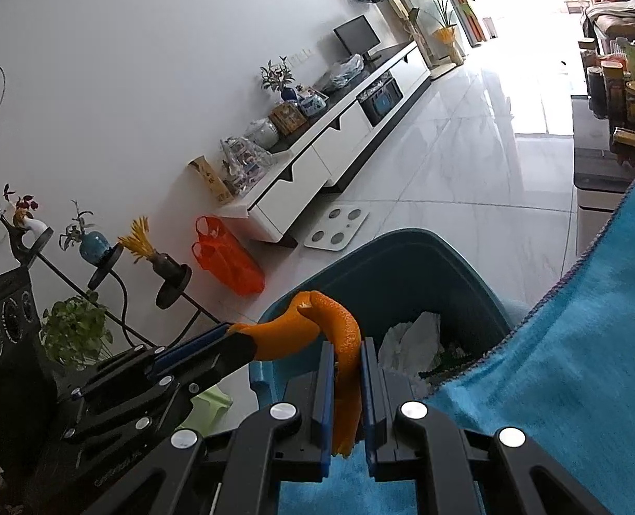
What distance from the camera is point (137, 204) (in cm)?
141.0

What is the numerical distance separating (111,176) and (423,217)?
1495 mm

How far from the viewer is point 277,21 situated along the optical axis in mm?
1717

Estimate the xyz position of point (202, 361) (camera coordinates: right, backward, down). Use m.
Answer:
(-0.059, -0.147, 0.051)

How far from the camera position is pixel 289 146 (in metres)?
1.570

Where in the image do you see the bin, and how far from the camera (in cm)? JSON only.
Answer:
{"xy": [394, 246], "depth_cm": 27.8}

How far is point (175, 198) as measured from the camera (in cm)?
152.8

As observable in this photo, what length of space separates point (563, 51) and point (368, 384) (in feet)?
10.156

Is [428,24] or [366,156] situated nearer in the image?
[366,156]

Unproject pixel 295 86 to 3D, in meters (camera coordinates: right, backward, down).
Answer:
(-0.157, -1.826, -1.092)

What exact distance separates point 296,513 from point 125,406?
8.9cm

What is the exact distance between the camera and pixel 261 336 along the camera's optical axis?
0.164 meters

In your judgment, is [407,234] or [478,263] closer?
[407,234]

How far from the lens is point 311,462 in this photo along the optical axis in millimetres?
62

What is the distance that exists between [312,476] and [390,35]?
3.244 metres

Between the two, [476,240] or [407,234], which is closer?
[407,234]

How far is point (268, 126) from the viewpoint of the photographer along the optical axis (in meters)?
1.684

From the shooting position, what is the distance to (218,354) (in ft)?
0.493
